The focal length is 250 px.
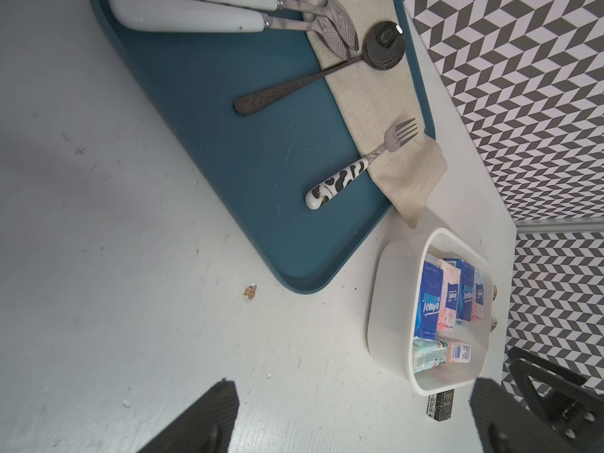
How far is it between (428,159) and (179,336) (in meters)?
0.320

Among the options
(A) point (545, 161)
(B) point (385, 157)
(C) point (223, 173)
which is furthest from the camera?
(A) point (545, 161)

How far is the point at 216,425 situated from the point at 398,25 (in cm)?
34.7

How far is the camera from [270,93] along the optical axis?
0.209 m

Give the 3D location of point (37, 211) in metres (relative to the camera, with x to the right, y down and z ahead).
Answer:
(-0.126, -0.006, 0.143)

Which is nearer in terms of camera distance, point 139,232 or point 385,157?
point 139,232

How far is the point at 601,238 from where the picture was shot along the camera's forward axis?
604mm

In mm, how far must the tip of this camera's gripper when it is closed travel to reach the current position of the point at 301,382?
160

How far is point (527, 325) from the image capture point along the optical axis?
66.4cm

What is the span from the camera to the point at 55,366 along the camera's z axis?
0.470 ft

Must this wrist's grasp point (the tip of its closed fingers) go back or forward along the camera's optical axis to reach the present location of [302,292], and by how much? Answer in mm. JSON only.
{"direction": "forward", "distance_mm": 124}

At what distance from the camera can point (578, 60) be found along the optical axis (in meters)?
0.339

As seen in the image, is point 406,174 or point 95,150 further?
point 406,174

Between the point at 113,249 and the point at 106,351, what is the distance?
0.173 ft

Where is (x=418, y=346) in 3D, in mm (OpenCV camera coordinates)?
(127, 123, 256)

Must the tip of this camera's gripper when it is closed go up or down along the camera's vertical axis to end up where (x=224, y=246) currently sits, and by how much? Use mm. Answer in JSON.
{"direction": "up", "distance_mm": 41}

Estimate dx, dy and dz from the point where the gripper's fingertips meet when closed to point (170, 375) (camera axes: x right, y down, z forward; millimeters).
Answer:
(-96, 34, 78)

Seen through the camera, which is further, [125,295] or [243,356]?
[243,356]

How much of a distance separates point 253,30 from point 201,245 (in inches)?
5.72

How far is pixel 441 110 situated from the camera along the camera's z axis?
40.8 cm

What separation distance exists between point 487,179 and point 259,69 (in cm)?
60.2

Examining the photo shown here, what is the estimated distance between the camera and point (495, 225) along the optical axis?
608 mm

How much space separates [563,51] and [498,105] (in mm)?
111

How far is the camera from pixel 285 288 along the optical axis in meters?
0.222

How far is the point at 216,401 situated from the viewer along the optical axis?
87 mm

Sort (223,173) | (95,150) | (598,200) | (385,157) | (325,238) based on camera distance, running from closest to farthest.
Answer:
(95,150)
(223,173)
(325,238)
(385,157)
(598,200)

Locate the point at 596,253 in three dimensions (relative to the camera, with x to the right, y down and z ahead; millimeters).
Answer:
(834, 68, 602)
